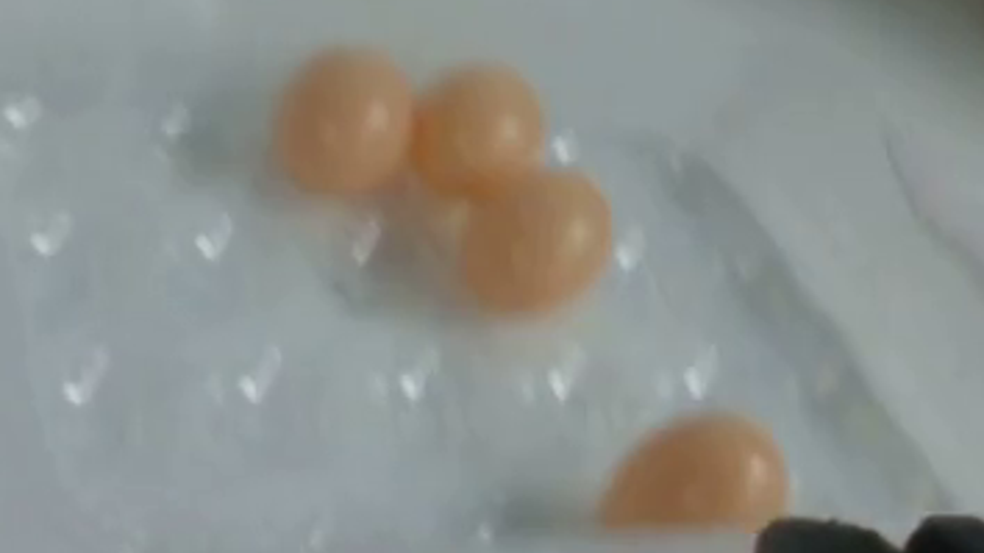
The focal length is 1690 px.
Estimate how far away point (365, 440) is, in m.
0.44
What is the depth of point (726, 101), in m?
0.64
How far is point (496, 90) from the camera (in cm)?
52.7
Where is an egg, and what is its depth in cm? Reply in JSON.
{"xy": [346, 112], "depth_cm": 50.6}
